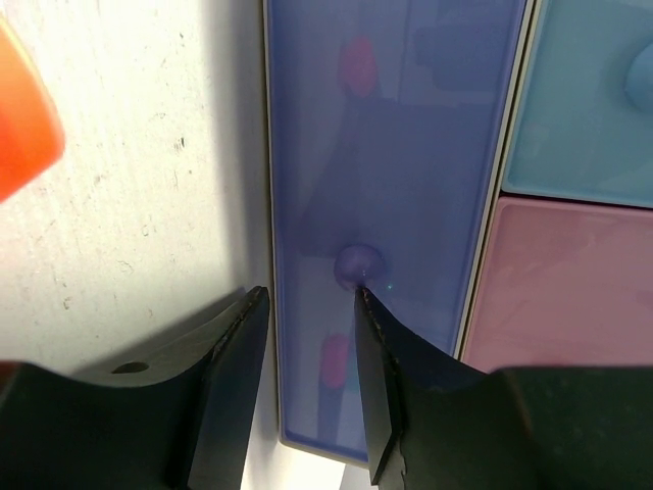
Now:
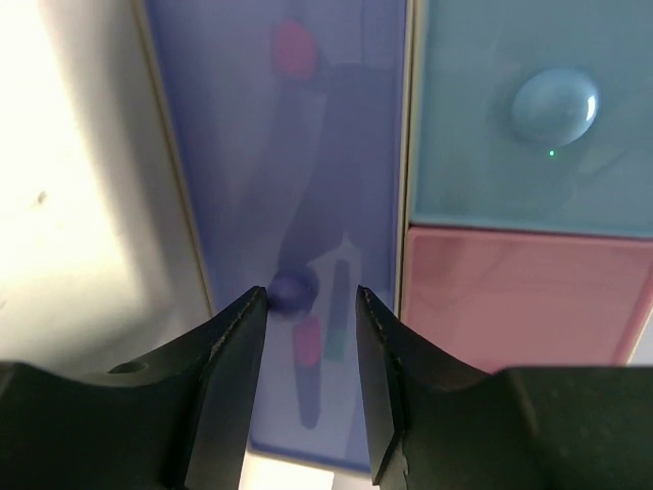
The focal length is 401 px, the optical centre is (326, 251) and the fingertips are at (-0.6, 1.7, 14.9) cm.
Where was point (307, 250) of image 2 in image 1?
[379, 222]
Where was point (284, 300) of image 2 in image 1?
[353, 268]
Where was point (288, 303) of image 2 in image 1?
[357, 271]
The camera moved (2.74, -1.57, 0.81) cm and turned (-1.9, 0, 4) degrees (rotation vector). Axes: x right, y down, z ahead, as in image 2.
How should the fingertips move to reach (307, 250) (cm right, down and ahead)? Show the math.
In image 1: (379, 222)
Lens distortion: small
Corrected for the turn = (379, 222) rotated by (1.9, 0, -4) degrees = (377, 205)
Shift in x = 377 − 307 = 70 px
Pixels from centre = 377 − 326 = 51 px
Depth = (focal length × move right − pixels from centre × move ahead) / shift = (401 × 2.74 − 51 × 0.81) / 70 = (1098.74 − 41.31) / 70 = 1057.43 / 70 = 15.1 cm
Right of the camera = (x − centre x) × depth / focal length = (307 − 326) × 15.1 / 401 = -0.7 cm
Down from the camera = (y − centre y) × depth / focal length = (250 − 251) × 15.1 / 401 = 0.0 cm
From the fingertips = (right, down, depth) − fingertips = (-0.7, 0.0, 15.1) − (-0.6, 1.7, 14.9) = (-0.1, -1.7, 0.2) cm
Between the fingers? maybe
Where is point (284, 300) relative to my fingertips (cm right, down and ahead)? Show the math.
In image 1: (353, 268)
Lens distortion: small
Corrected for the turn = (353, 268) rotated by (1.9, 0, -4) degrees = (354, 253)
Shift in x = 354 − 284 = 70 px
Pixels from centre = 354 − 326 = 28 px
Depth = (focal length × move right − pixels from centre × move ahead) / shift = (401 × 2.74 − 28 × 0.81) / 70 = (1098.74 − 22.68) / 70 = 1076.06 / 70 = 15.4 cm
Right of the camera = (x − centre x) × depth / focal length = (284 − 326) × 15.4 / 401 = -1.6 cm
Down from the camera = (y − centre y) × depth / focal length = (300 − 251) × 15.4 / 401 = 1.9 cm
From the fingertips = (right, down, depth) − fingertips = (-1.6, 1.9, 15.4) − (-0.6, 1.7, 14.9) = (-1.0, 0.2, 0.5) cm
Between the fingers? yes
